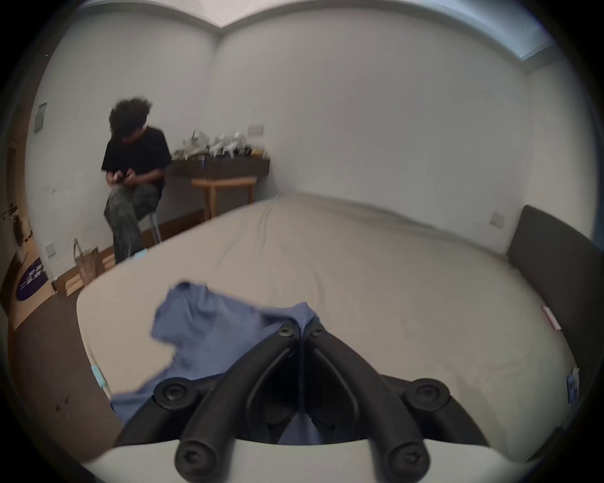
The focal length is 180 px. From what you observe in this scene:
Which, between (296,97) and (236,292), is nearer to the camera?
(236,292)

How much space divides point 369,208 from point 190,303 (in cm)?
122.2

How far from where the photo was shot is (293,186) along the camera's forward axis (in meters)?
1.454

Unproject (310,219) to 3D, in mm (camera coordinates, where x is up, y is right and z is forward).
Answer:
(109, 42, 867)

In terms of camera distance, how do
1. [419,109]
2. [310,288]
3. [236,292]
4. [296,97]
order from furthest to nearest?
[296,97], [419,109], [310,288], [236,292]

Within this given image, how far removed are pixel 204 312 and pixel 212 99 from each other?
7.086 ft

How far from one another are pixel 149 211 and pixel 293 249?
3.497 ft

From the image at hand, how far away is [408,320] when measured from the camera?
14.01 inches

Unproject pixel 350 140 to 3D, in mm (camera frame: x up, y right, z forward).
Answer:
(745, 352, 1142)

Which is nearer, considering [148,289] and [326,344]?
[326,344]

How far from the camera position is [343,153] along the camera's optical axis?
3.933ft

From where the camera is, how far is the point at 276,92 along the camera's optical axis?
1159 mm

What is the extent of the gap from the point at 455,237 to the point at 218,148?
6.374 ft

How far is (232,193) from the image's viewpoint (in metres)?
1.564

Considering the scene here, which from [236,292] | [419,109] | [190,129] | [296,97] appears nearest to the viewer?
[236,292]

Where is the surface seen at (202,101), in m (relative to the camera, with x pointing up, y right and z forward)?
(1.550, -1.095, 1.349)

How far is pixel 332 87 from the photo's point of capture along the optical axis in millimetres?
1004

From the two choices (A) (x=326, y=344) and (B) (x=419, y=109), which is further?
(B) (x=419, y=109)

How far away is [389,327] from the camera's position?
0.337 meters

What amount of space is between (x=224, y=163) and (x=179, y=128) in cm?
101.3

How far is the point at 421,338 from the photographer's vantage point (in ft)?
1.006

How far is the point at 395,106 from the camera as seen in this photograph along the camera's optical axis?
2.988 ft

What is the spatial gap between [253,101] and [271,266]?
1590mm
